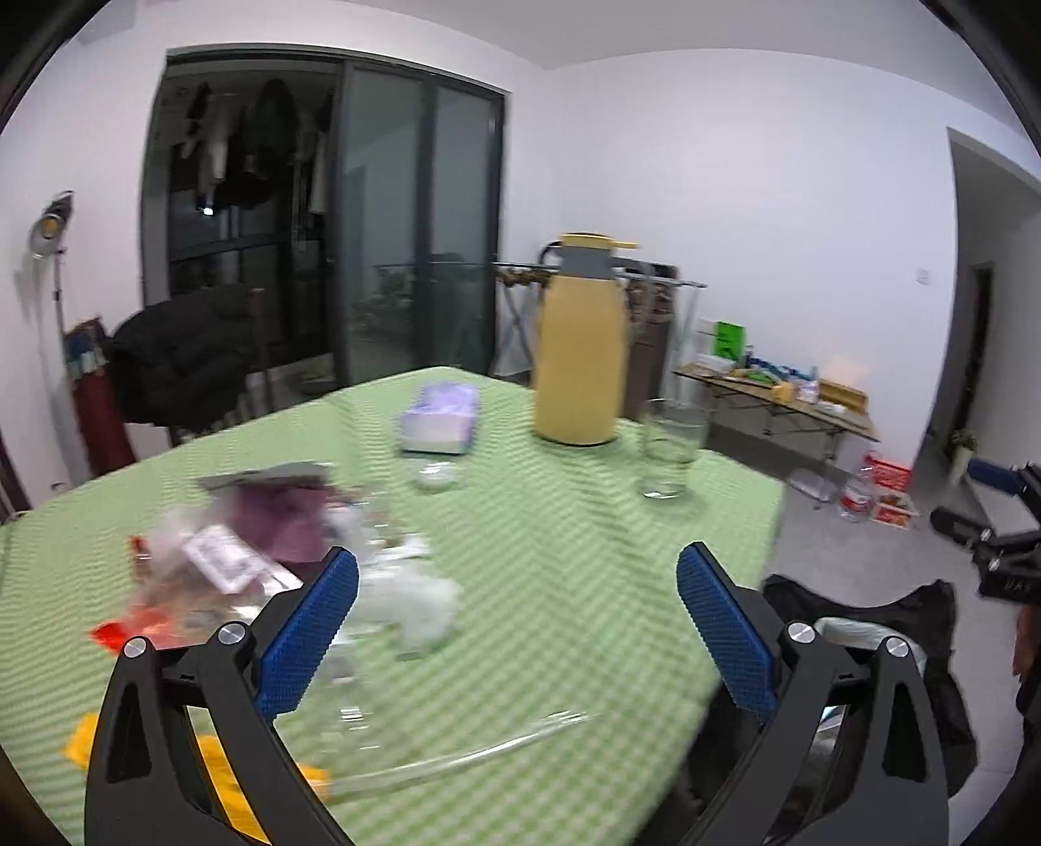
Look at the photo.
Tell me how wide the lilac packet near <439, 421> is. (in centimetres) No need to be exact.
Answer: around 10 cm
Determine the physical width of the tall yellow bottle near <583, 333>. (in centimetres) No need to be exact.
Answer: around 13 cm
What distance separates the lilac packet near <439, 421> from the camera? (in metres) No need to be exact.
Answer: around 0.53 m
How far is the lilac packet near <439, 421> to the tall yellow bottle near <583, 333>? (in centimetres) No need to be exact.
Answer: around 23 cm
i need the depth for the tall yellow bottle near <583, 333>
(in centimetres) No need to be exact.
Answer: around 53 cm
